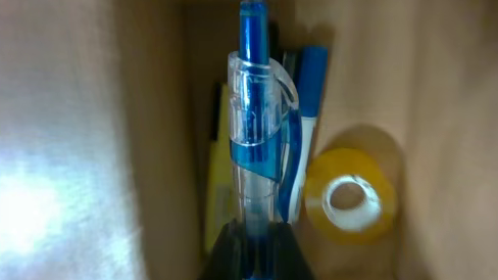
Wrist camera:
- Am I right that the tape roll is wider than 4.5 inches? (yes/no)
= No.
